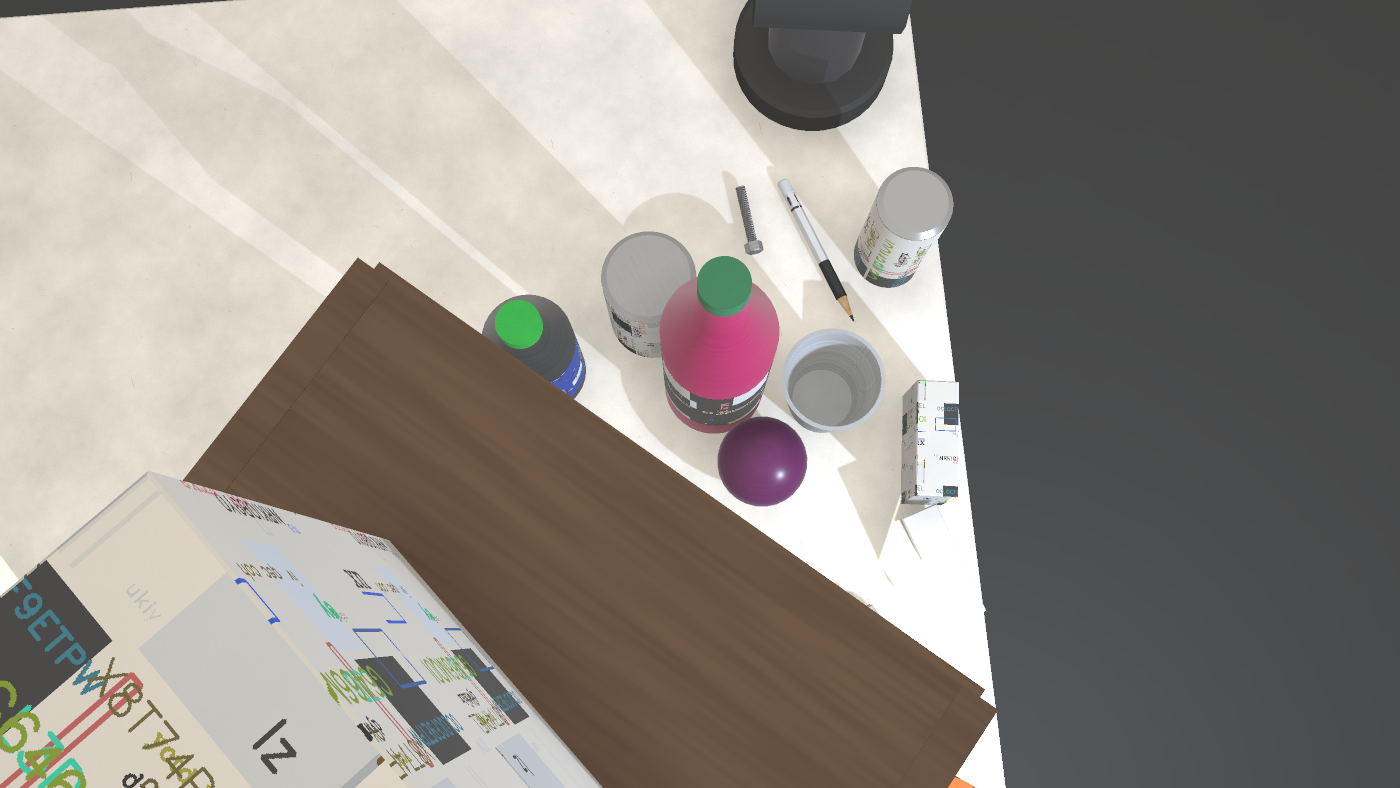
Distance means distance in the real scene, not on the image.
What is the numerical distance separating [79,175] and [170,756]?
0.89 m

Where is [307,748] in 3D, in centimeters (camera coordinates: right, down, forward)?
(-7.9, 7.2, 25.9)

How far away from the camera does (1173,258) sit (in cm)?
183.5

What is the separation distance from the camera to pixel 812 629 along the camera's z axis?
0.48m

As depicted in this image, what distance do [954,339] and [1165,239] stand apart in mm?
343

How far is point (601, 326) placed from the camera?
3.279ft

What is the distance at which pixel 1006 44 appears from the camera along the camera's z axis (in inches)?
74.47

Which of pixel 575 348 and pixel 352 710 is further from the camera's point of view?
pixel 575 348

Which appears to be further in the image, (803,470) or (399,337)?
(803,470)

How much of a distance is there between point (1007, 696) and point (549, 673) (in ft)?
4.48

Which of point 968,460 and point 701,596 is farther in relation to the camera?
point 968,460

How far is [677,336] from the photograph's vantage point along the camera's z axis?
784mm

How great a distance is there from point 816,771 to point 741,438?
0.47 metres

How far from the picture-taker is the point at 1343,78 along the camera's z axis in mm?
1886

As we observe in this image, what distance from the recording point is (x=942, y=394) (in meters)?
0.92

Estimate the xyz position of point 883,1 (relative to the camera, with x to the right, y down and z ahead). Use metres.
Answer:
(0.122, -0.262, 0.853)

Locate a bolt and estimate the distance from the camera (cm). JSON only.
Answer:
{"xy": [748, 223], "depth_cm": 100.6}

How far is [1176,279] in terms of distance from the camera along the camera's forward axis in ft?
6.00

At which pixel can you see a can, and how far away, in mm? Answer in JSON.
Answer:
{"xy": [902, 226], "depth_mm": 876}
